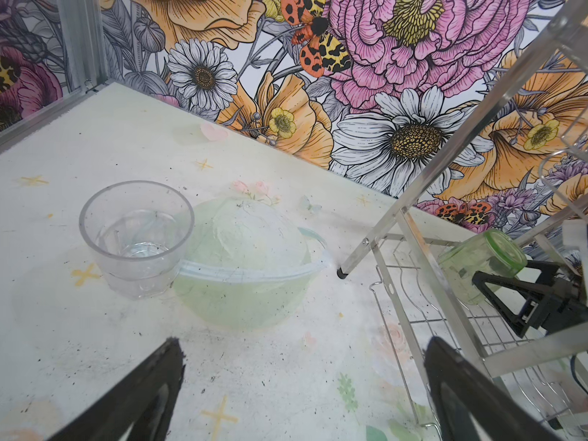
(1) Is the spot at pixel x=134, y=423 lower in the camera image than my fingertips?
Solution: Yes
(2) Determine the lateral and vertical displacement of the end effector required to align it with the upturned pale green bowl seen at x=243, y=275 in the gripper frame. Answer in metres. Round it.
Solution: 0.08 metres to the left, 0.12 metres down
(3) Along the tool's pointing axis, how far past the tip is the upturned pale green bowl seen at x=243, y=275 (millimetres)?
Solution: 192 millimetres
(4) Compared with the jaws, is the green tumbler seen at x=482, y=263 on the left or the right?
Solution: Right
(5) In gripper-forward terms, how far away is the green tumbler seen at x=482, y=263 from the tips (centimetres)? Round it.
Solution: 21 centimetres
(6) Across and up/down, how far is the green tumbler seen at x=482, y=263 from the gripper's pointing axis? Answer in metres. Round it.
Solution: 0.25 metres to the right, 0.13 metres down
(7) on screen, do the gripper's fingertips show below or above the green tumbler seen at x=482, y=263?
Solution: Below
